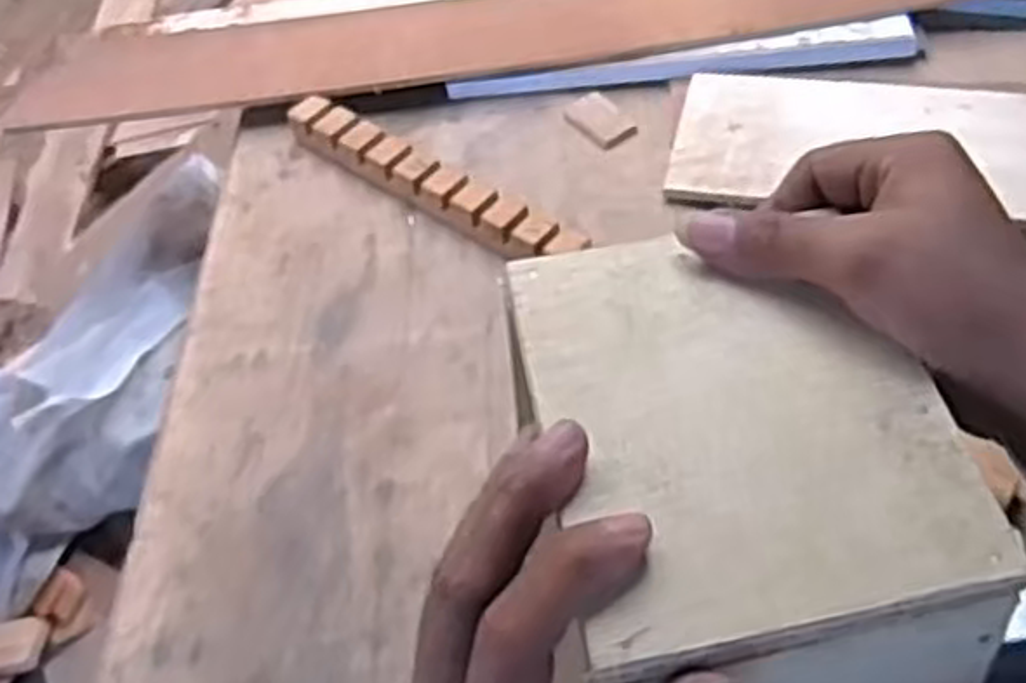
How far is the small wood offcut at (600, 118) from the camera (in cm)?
116.3
